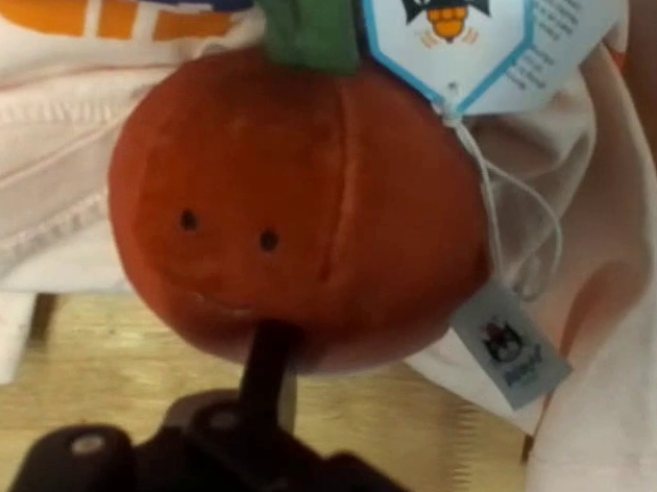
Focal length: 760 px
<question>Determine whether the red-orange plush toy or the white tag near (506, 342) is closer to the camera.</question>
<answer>The red-orange plush toy, by the look of it.</answer>
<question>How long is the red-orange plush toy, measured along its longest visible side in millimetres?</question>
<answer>Estimated 78 millimetres.</answer>
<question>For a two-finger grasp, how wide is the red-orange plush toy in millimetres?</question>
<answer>The red-orange plush toy: about 49 millimetres.</answer>
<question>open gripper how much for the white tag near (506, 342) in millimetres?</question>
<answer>About 15 millimetres, judging by the image.</answer>
